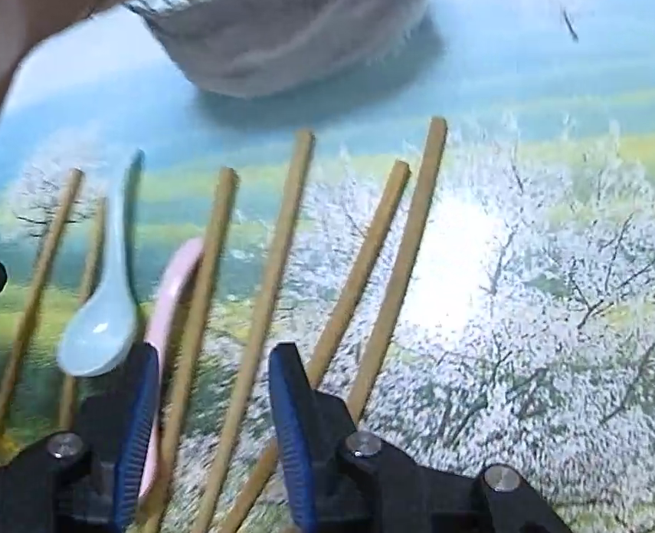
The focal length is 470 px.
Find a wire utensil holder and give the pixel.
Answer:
(283, 21)

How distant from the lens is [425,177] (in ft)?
0.679

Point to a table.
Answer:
(643,328)

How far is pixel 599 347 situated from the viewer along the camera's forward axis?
0.164 meters

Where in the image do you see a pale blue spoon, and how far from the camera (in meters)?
[103,313], 0.223 meters

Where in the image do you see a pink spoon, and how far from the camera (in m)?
(176,282), 0.219 m

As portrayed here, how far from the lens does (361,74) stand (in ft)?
0.773

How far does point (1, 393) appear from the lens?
0.245 meters

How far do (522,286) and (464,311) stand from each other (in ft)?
0.086

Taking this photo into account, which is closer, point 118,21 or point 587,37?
point 587,37

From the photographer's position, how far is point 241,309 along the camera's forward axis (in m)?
0.218

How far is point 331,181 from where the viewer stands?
0.223 metres

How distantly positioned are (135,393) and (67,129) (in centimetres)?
29.6

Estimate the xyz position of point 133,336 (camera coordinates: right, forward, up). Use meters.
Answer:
(-0.093, 0.213, -0.035)

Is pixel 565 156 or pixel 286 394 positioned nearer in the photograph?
pixel 286 394

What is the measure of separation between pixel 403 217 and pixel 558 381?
9.7cm

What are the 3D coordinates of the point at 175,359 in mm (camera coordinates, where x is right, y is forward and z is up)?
(-73, 219, -46)

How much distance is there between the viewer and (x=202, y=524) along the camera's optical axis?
0.189m

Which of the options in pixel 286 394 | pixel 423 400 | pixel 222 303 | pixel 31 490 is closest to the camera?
pixel 31 490

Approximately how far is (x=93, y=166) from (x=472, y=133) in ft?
0.776

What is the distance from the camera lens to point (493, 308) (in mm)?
183
